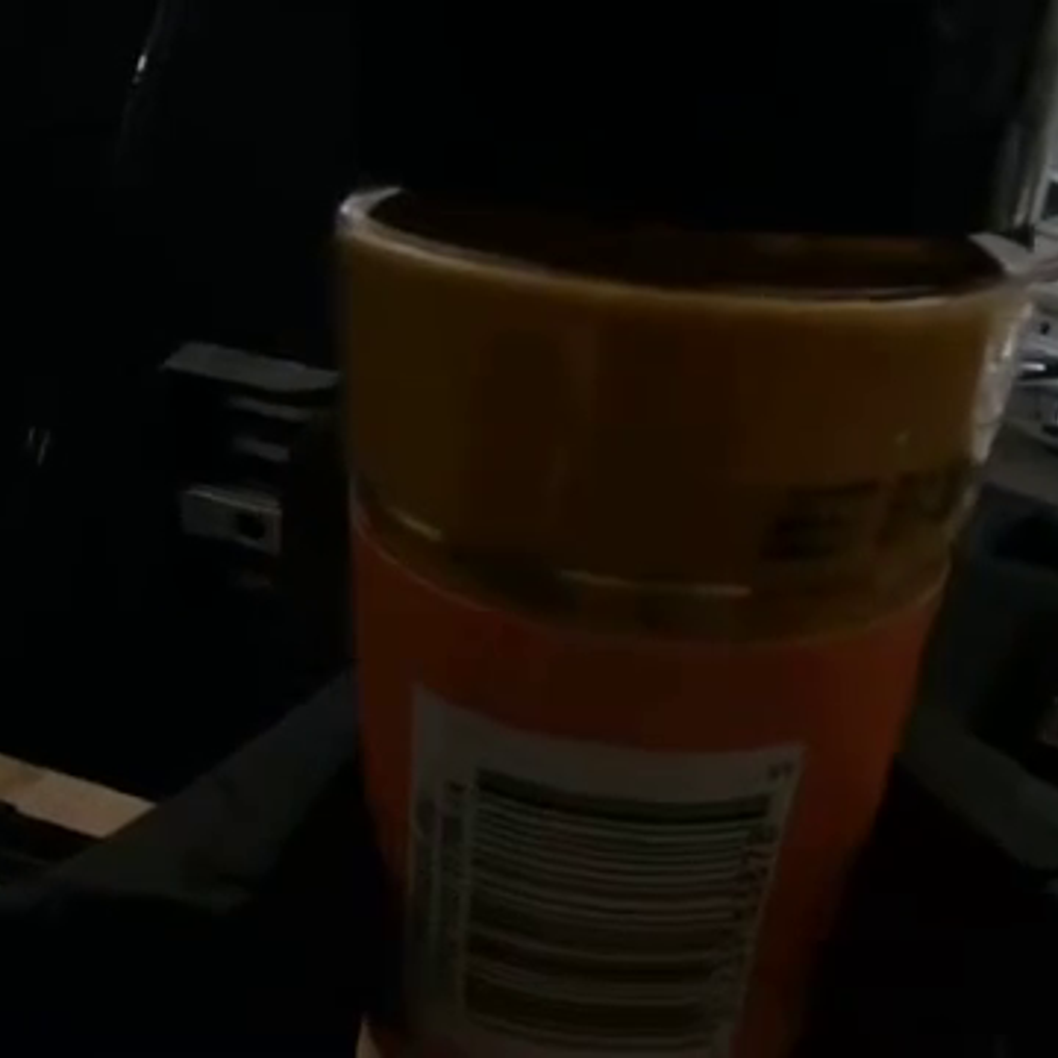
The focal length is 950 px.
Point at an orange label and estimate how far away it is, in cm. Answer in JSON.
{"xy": [627, 783], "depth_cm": 6.6}
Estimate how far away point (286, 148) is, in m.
1.354
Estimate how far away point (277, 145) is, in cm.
135.5
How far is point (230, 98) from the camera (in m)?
1.354
